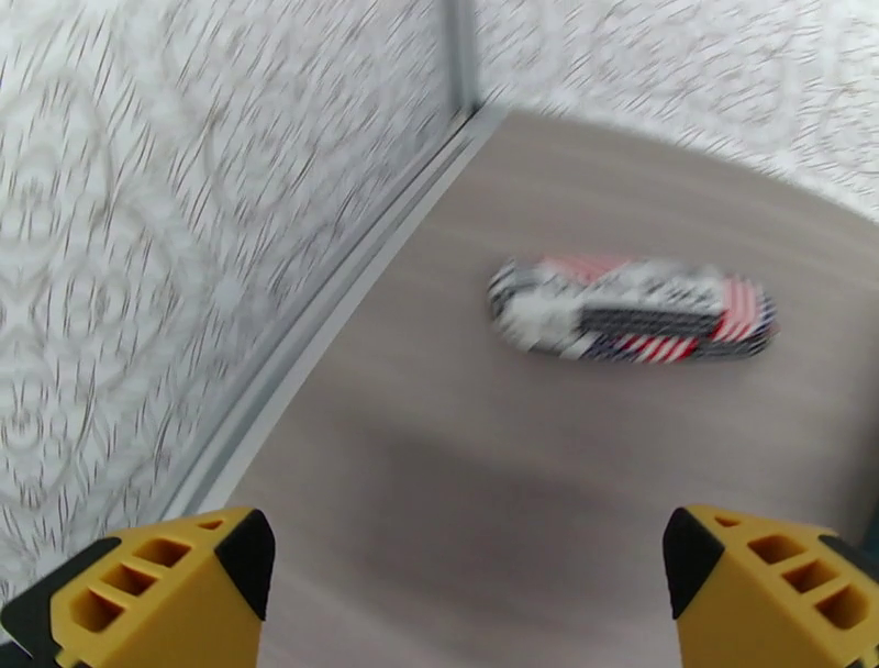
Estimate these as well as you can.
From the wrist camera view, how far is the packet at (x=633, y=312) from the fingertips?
14.8 cm, roughly.
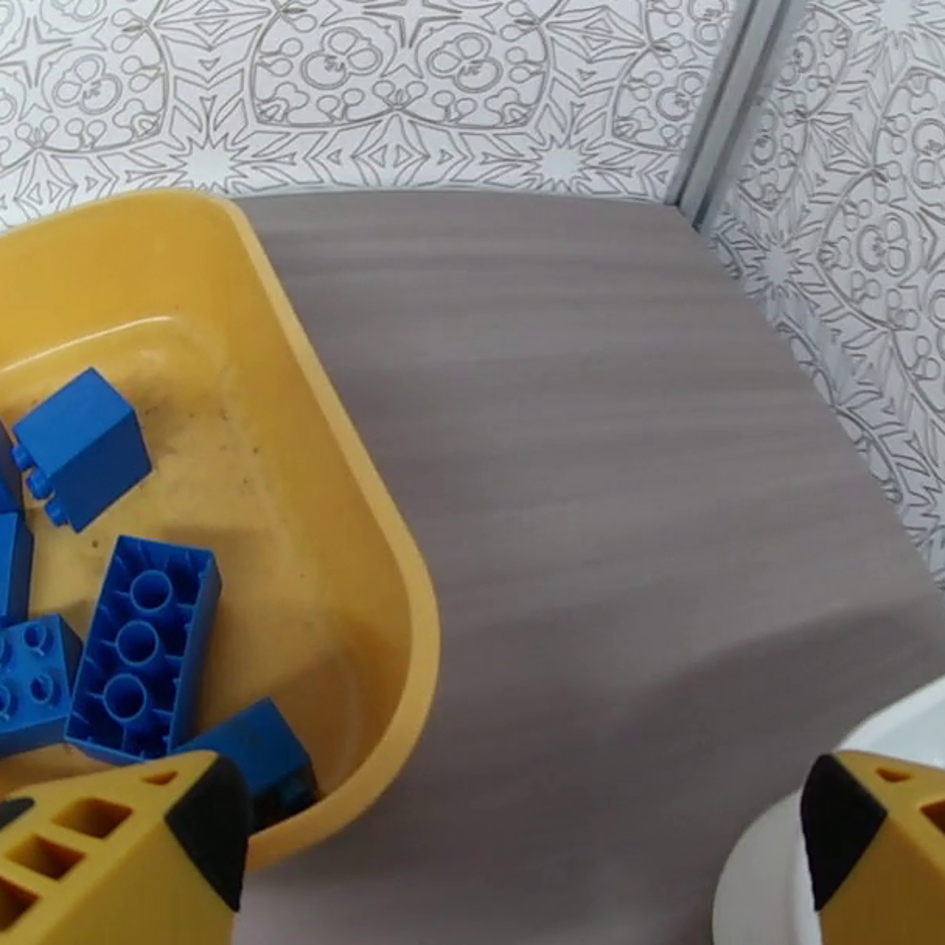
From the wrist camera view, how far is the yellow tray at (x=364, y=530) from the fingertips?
7.7 cm, roughly.
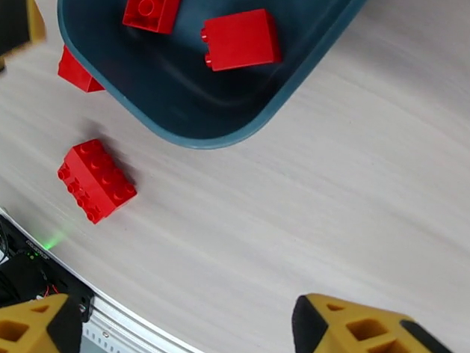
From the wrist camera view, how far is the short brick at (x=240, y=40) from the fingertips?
14.4 cm, roughly.
